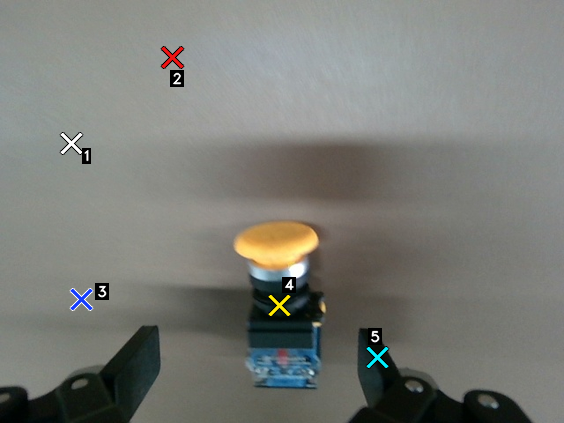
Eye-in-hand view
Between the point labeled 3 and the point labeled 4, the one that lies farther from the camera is the point labeled 3.
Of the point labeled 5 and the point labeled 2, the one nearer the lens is the point labeled 5.
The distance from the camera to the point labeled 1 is 18cm.
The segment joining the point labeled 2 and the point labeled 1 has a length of 7cm.
